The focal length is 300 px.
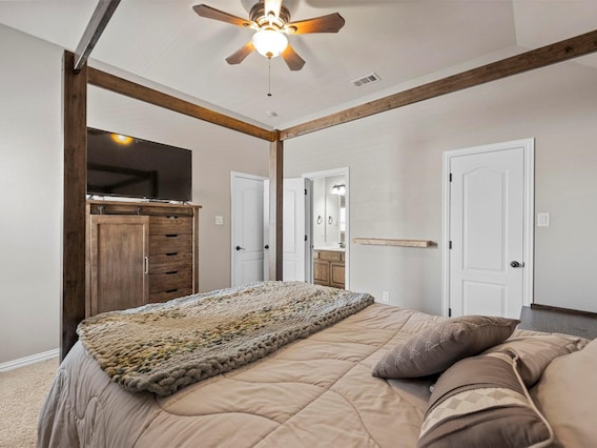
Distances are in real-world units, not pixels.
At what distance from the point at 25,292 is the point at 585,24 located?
497 cm

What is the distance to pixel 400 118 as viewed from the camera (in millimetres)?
3710

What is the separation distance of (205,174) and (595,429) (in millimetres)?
4144

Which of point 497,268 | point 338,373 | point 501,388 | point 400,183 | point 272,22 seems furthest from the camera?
point 400,183

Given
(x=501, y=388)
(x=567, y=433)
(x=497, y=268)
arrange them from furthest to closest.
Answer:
(x=497, y=268) > (x=501, y=388) > (x=567, y=433)

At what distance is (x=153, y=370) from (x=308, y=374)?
1.65 feet

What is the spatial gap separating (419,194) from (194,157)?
291cm

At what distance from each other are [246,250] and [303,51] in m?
2.90

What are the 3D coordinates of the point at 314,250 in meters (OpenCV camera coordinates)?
(0.29, 0.49, 5.49)

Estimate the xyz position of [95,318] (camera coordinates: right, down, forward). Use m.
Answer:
(-1.11, 0.51, 1.58)

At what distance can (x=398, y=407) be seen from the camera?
84cm

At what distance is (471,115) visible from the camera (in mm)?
3215

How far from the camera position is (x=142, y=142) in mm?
3296

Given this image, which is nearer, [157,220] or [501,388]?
[501,388]

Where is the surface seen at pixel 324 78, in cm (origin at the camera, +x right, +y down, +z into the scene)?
(29, -168, 344)

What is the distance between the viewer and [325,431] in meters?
0.73

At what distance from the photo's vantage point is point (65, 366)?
129 cm

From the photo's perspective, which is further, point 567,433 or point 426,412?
point 426,412

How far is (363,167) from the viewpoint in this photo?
4.06 meters

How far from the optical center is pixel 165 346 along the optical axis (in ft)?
3.72

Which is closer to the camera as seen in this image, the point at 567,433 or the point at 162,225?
the point at 567,433

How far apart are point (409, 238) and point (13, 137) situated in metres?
4.06

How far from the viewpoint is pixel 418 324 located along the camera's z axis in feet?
5.10
